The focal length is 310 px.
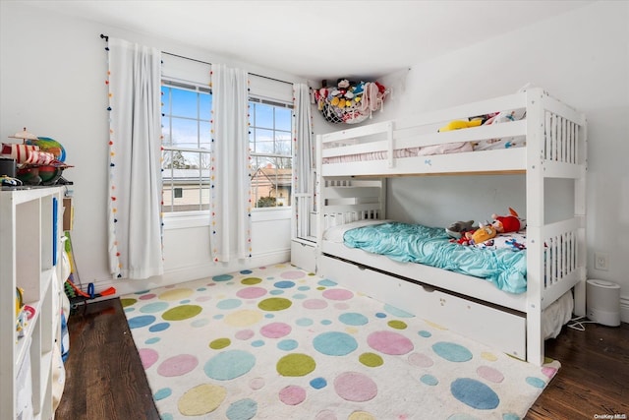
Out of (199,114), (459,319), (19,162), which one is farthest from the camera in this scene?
(199,114)

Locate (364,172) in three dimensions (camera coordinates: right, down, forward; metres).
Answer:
(0.45, -0.33, 2.76)

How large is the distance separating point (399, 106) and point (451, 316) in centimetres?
251

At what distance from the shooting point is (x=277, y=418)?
1311mm

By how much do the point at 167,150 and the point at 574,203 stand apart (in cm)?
357

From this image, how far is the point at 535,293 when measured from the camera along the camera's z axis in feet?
5.54

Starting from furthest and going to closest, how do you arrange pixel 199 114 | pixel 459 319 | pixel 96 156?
pixel 199 114
pixel 96 156
pixel 459 319

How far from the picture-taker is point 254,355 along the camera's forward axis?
1.78 metres

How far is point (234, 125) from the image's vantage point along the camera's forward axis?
3.27 metres

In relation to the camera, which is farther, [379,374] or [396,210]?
[396,210]

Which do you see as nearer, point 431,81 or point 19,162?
point 19,162

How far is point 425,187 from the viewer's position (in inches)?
133

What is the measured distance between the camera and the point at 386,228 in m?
2.97

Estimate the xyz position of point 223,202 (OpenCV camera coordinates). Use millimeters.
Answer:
(-952, -82, 3223)

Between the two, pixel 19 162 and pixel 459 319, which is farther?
pixel 459 319

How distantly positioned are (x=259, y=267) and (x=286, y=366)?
2.02m

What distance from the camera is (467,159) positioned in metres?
2.02

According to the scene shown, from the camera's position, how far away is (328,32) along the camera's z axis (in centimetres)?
271

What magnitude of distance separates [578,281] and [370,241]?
5.07ft

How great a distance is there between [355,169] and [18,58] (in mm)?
2771

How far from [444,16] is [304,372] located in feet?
9.02

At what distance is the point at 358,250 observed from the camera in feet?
9.25

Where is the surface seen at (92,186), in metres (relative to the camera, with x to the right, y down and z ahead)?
(-1.89, -0.20, 2.62)
